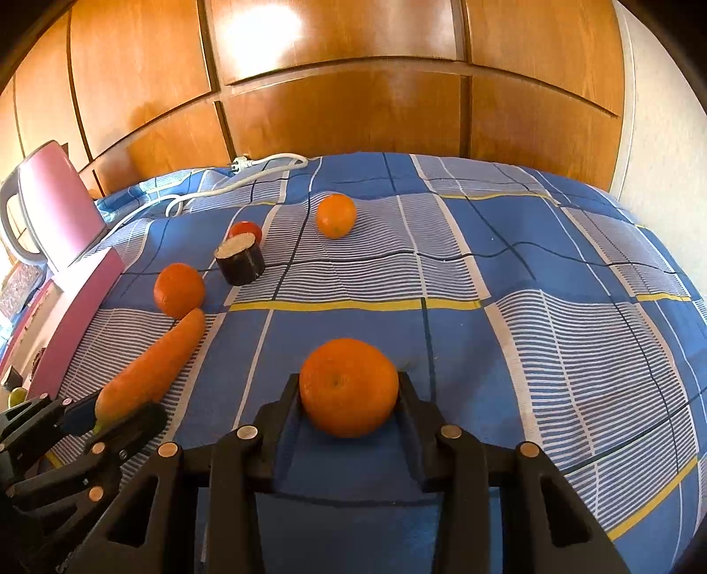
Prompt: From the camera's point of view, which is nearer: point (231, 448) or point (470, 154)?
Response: point (231, 448)

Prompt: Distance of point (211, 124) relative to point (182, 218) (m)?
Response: 0.219 meters

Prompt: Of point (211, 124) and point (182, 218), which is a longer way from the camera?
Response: point (211, 124)

